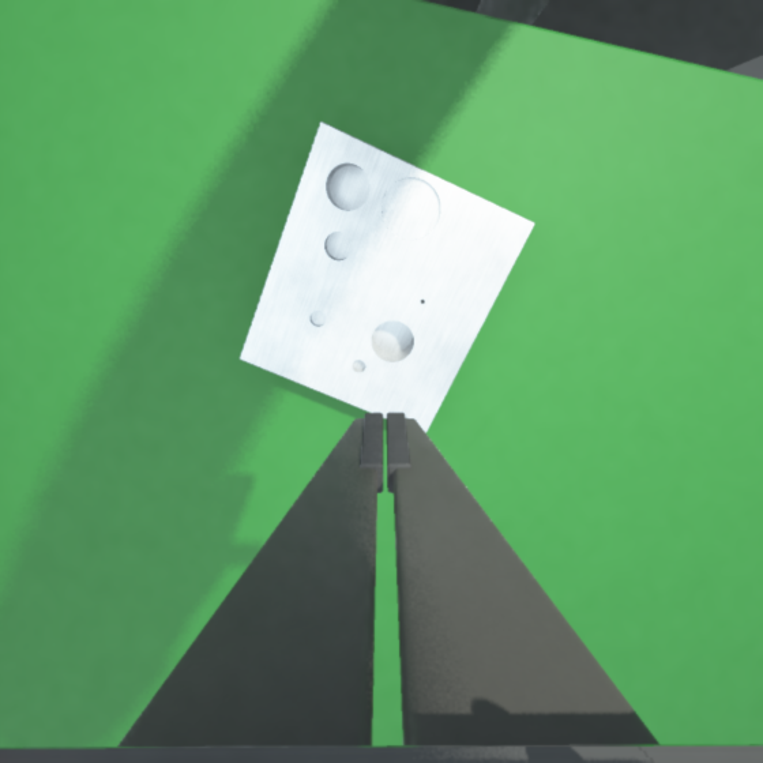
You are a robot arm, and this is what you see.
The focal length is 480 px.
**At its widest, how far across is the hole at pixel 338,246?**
~22 mm.

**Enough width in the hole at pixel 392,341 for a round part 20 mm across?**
Yes.

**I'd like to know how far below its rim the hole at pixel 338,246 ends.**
~13 mm.

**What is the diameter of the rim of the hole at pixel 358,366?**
~12 mm.

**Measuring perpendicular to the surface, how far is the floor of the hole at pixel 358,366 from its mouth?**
~9 mm.

